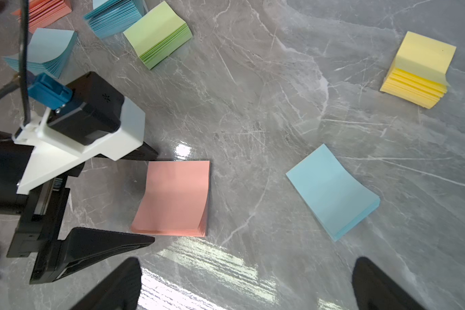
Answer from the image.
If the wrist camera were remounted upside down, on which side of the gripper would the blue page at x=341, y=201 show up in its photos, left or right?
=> left
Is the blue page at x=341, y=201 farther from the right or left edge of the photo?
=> left
